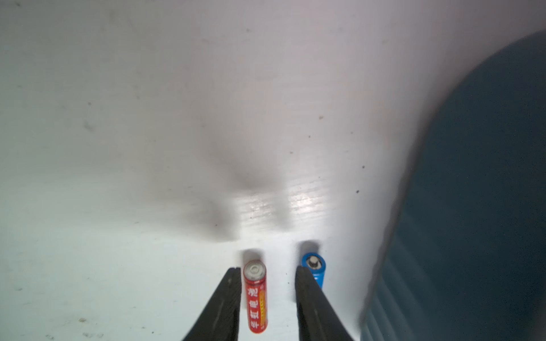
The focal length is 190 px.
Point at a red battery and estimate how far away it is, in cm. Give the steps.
Position in the image: (255, 297)
Opposite edges: (246, 296), (266, 296)
Size in the image = 266 - 246 = 20 px
Real size ≈ 1.2 cm
Depth = focal length * real size / size in the image = 190 * 1.2 / 20 = 11.4 cm
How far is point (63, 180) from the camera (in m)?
0.08
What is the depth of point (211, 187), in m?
0.09
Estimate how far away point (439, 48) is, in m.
0.07
